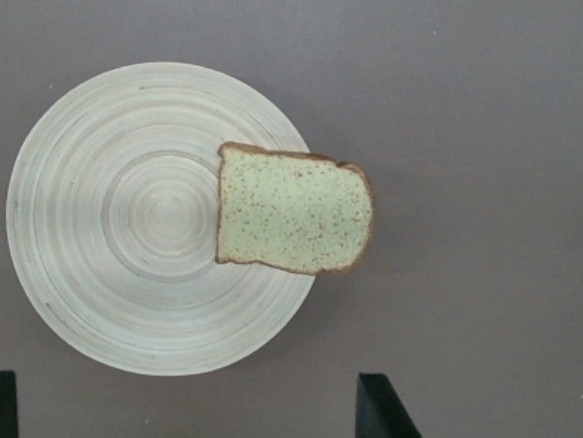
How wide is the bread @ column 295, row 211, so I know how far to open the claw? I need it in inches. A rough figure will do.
about 5 in
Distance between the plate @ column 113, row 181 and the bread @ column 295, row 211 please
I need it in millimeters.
about 178 mm
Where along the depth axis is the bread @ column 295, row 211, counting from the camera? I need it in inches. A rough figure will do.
about 20 in
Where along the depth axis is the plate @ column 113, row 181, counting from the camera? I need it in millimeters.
about 557 mm
